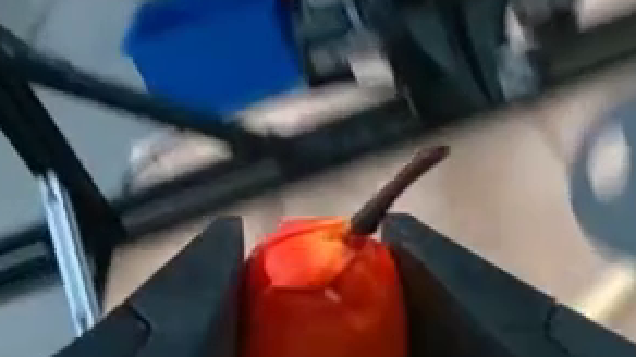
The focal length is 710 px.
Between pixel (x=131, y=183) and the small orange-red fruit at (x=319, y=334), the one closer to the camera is the small orange-red fruit at (x=319, y=334).
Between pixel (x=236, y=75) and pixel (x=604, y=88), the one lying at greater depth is pixel (x=236, y=75).
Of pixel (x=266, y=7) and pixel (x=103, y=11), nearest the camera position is pixel (x=266, y=7).
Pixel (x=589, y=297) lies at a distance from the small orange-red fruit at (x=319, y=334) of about 42.6 centimeters.
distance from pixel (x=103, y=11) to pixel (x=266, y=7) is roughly 187.5 centimeters
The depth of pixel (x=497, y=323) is 7.2 centimeters.
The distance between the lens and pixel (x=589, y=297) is 47.4 centimeters.
